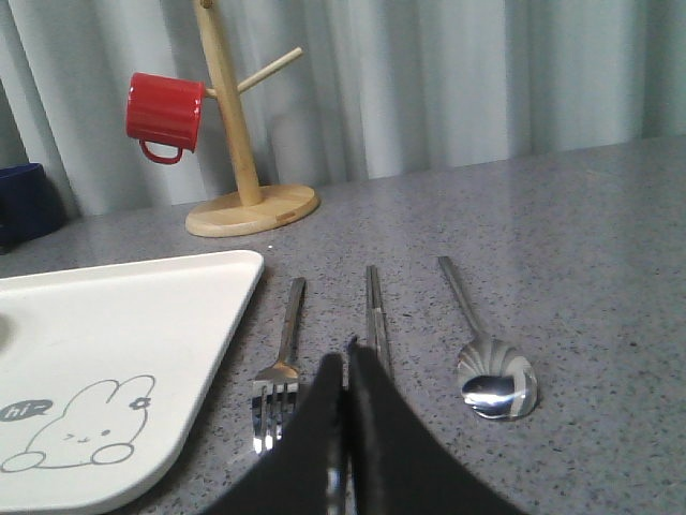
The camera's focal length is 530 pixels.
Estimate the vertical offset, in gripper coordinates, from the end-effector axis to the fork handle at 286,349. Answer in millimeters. You'd move 99mm down.
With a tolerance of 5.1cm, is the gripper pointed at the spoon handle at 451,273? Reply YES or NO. NO
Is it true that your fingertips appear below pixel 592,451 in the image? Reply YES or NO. NO.
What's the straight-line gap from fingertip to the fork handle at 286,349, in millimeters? roughly 205mm
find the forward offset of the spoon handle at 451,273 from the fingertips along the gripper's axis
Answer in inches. Estimated 10.0in.
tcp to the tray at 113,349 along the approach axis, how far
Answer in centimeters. 20.7cm in the pointing direction.
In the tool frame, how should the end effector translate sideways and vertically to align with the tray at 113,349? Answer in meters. It's 0.155m left and 0.117m down.
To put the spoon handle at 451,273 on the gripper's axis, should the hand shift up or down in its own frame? You'd move down.
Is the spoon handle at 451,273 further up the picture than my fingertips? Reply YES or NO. YES.
